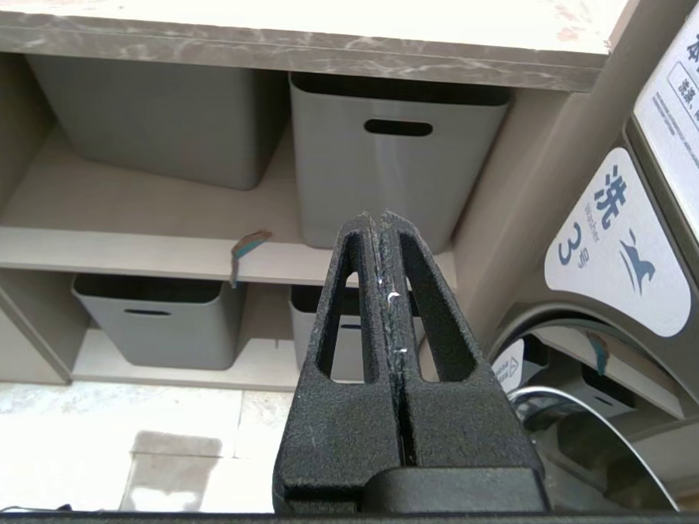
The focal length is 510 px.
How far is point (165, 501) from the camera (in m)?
0.95
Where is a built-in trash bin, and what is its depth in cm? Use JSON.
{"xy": [393, 134], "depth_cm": 59.3}
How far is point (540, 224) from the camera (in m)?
0.55
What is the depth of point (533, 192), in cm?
52.6
